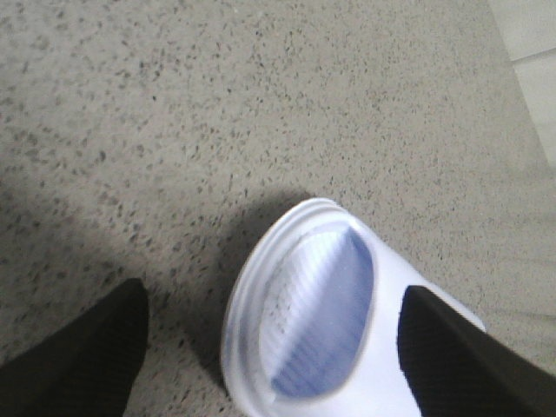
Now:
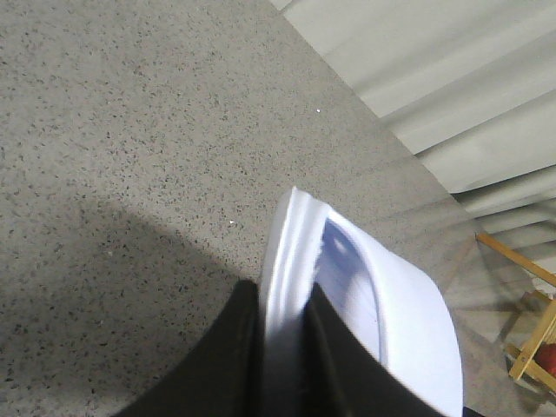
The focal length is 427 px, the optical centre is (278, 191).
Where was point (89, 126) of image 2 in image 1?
[318, 166]
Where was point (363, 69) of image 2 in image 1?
out of view
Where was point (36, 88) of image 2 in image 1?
[283, 106]
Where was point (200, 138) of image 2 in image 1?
[411, 203]
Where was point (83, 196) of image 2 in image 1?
hidden
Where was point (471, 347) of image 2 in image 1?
out of view
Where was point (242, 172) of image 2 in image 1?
[439, 255]
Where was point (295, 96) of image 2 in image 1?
[504, 170]
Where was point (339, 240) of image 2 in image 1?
moved
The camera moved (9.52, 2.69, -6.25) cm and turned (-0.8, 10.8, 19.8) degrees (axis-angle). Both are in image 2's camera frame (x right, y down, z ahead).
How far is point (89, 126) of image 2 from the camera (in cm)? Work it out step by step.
Match in image 1: (318, 166)
Lens distortion: small
Corrected for the turn = (318, 166) rotated by (0.8, -10.8, -19.8) degrees = (227, 162)
Disparity in x = 227 − 89 = 138 px
Pixels from centre = 227 − 278 = -51 px
Depth = (focal length × move right − pixels from centre × move ahead) / disparity = (427 × 9.52 − (-51) × (-6.25)) / 138 = (4065.04 − 318.75) / 138 = 3746.29 / 138 = 27.1 cm
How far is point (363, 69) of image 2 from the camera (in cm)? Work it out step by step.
Match in image 1: out of view, so can't triangulate
Estimated depth ≈ 64.1 cm
